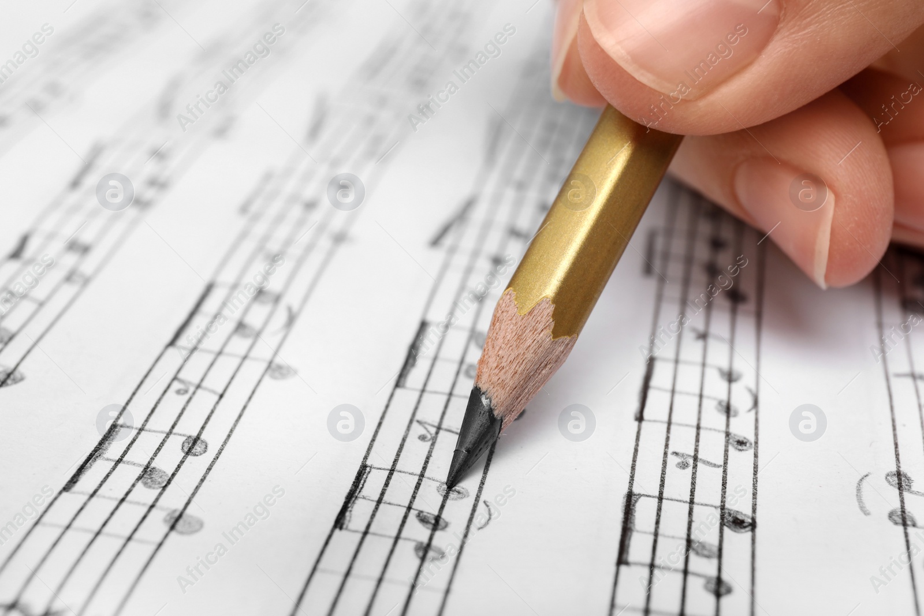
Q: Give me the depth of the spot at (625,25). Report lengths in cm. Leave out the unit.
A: 10.5
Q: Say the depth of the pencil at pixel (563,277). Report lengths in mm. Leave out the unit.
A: 102
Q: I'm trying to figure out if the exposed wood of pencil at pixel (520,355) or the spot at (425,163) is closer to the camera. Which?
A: exposed wood of pencil at pixel (520,355)
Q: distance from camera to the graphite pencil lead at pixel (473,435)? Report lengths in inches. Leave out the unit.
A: 4.0
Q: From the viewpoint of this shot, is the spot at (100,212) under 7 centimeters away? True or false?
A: False.
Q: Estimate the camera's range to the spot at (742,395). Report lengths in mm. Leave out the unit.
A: 111
